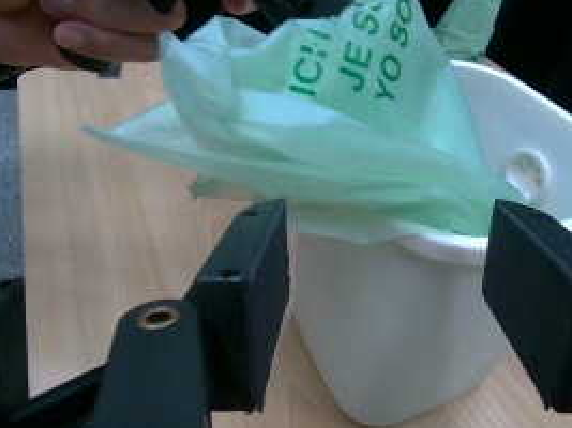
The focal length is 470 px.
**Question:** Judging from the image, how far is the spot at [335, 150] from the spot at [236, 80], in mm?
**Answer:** Straight line: 34 millimeters.

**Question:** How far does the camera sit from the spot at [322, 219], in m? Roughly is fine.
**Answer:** Estimated at 0.15 meters.

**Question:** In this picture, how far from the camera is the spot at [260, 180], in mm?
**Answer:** 135 millimeters, roughly.

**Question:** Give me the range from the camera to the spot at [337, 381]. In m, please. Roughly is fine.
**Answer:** Estimated at 0.24 meters.

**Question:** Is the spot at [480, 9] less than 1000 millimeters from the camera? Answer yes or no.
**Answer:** yes

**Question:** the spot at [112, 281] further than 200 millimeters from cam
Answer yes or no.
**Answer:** yes

